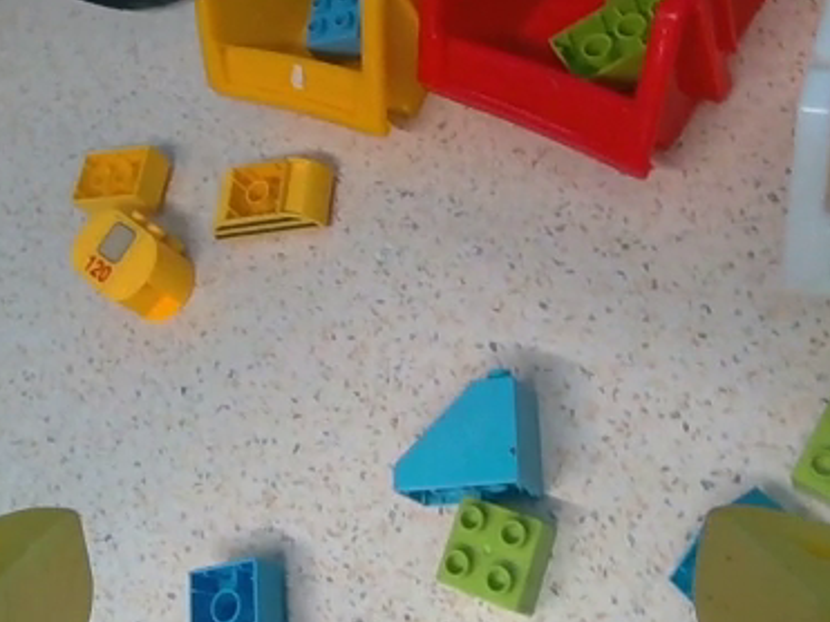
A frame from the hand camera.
Which edge should a side-to-side scan start from, right or left, if the blue slope brick @ (479, 453) is meant to come ahead of the yellow lego @ (276, 195)?
Answer:
Right.
Suppose the image is cut down the middle and the two halves trade places. Would the yellow lego @ (276, 195) then sit in the left-hand half?
Answer:
No.
